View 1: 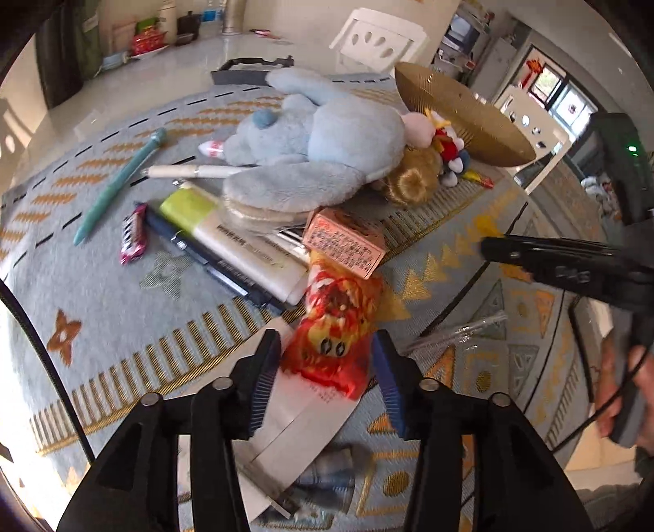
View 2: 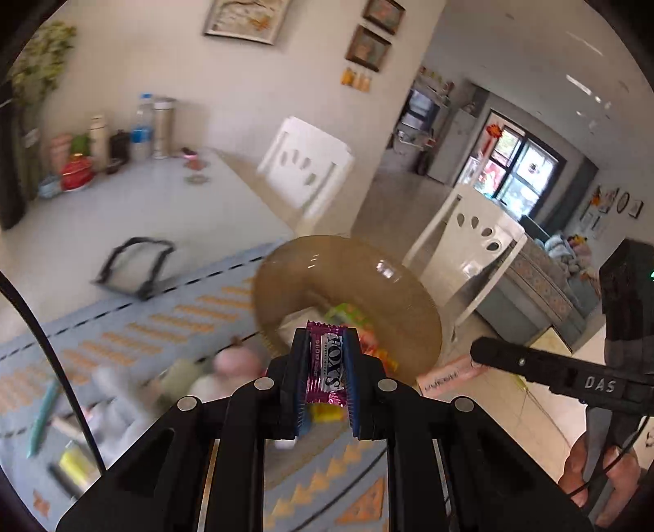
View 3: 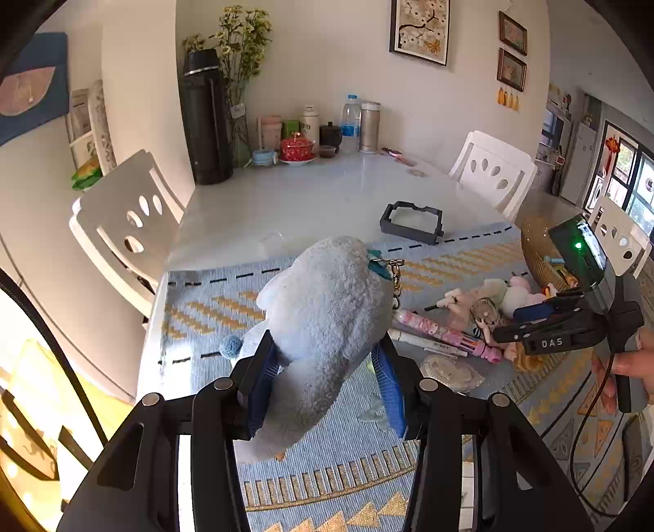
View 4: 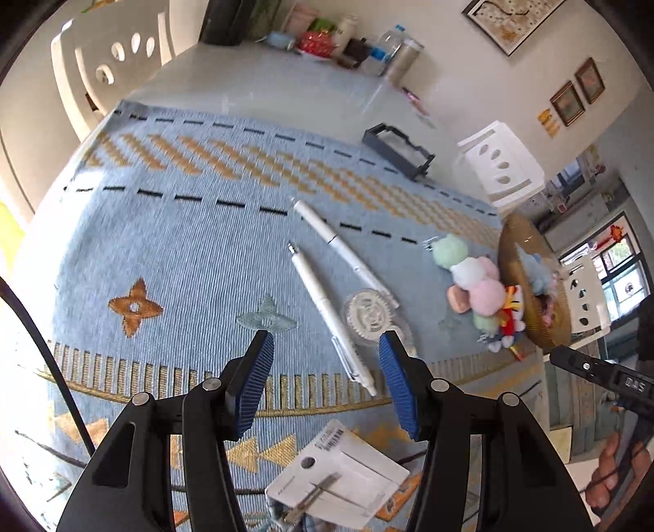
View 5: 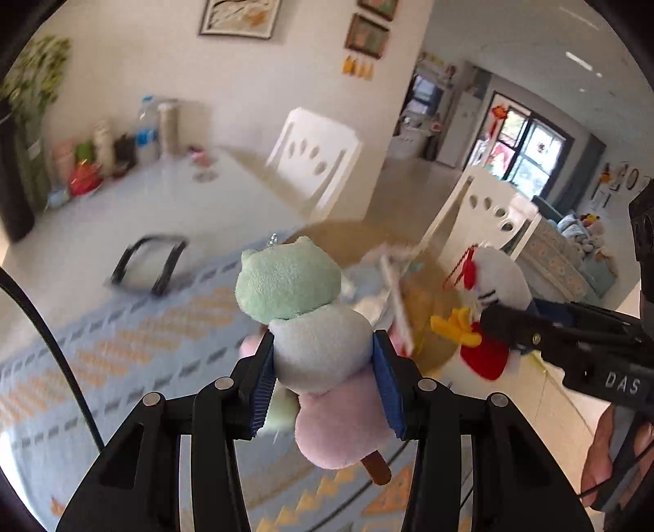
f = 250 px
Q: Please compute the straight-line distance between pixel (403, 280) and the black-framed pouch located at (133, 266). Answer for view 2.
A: Close to 44.8 cm.
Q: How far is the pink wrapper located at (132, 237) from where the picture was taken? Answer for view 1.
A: Roughly 13.2 cm from the viewpoint.
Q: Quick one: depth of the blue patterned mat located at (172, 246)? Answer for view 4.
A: Its depth is about 17.1 cm.
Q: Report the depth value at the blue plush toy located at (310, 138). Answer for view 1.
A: Its depth is about 14.6 cm.
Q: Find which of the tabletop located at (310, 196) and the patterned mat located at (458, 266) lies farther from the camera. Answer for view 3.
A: The tabletop is farther.
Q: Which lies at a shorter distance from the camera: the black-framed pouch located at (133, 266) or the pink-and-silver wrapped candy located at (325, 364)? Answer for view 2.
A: Should be the pink-and-silver wrapped candy.
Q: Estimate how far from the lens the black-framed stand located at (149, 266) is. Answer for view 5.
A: 33.9 cm or so.
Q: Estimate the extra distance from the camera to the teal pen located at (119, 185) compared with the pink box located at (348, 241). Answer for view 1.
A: The teal pen located at (119, 185) sits 2.8 cm further back.
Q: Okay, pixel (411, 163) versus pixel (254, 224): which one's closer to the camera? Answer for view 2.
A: Pixel (254, 224), by the look of it.
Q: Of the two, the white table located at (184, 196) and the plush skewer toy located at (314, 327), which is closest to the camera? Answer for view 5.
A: It's the plush skewer toy.
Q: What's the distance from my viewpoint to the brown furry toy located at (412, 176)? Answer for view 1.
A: It's roughly 16.5 cm from the lens.
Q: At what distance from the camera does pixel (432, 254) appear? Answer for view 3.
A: 39.1 cm, roughly.
